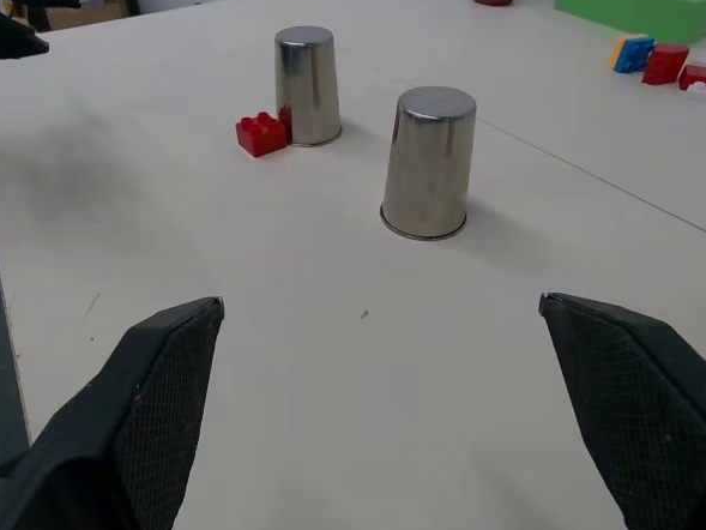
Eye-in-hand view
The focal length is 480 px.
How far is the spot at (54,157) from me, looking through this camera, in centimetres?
Somewhere near 36.8 centimetres.
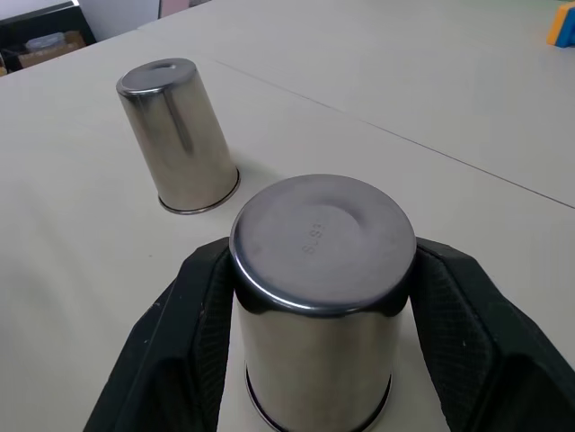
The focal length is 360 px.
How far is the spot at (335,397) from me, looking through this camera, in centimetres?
Somewhere near 9.6 centimetres.
